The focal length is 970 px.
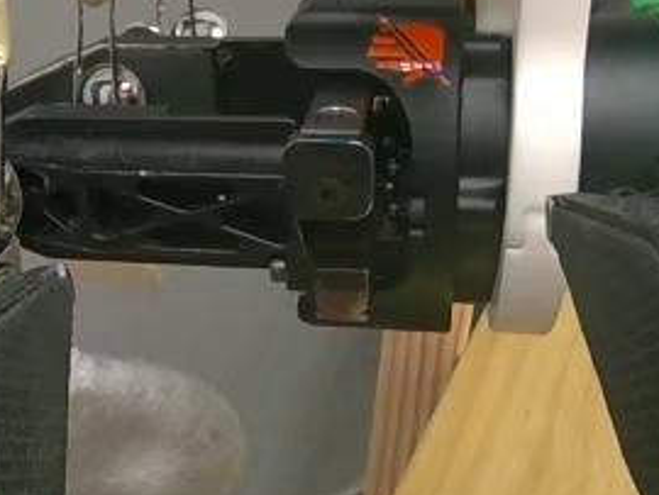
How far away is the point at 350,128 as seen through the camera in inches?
5.43

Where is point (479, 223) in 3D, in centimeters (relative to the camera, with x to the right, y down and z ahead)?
(2.3, -0.4, 14.8)

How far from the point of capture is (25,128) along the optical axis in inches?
6.07

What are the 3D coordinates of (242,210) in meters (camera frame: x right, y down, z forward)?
(-0.013, -0.006, 0.154)

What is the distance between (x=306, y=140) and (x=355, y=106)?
0.45 inches

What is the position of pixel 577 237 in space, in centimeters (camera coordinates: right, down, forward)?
(2.6, -0.1, 10.4)

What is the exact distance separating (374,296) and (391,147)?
0.085 feet

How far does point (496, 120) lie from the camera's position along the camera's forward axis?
0.144 metres

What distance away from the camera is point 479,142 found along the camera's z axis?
5.71 inches

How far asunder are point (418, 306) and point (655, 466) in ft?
0.239

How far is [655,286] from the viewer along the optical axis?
83 mm

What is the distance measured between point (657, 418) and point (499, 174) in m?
0.066

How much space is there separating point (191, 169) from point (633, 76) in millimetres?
68

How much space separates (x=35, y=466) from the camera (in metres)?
0.086

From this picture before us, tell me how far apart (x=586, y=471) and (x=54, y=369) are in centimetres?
36.1

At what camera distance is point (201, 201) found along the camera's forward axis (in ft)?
0.504

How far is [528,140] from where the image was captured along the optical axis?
5.62 inches

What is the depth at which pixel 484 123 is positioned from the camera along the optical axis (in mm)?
145
